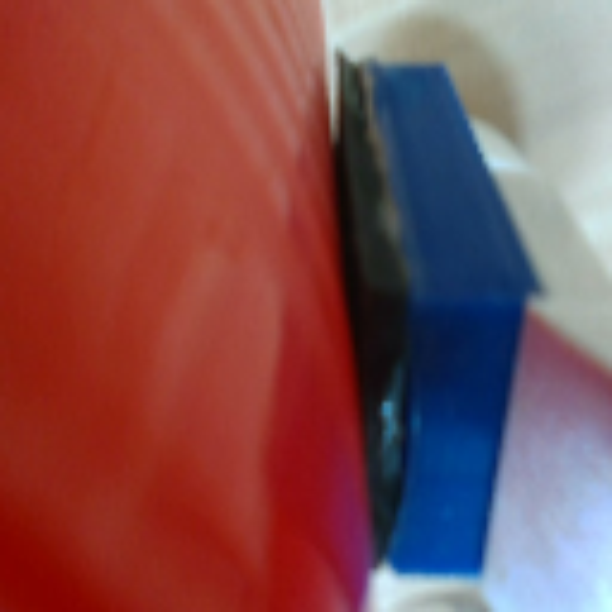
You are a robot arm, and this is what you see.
Q1. Let me know the depth of the spot at (590, 83). [cm]
A1. Approximately 24.6 centimeters.

Q2. Which is closer to the camera if you compare the spot at (585, 217) and the spot at (533, 26)?
A2. I'd say the spot at (533, 26).

Q3. In three-dimensional space, how far apart are the spot at (585, 217) and the spot at (542, 45) in cm?
A3. Close to 7.3 centimeters.

